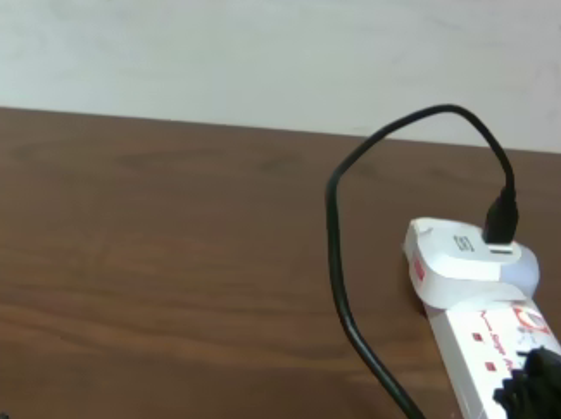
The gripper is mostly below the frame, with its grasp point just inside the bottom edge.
The off-center distance of the socket @ (x=479, y=337) from the gripper centerline is 0.144 m to the right.
Ignoring sideways offset, the socket @ (x=479, y=337) is ahead of the fingertips along the gripper's axis by 0.184 m.
Measured sideways from the fingers, the position of the black plug @ (x=503, y=226) is 0.168 m to the right.
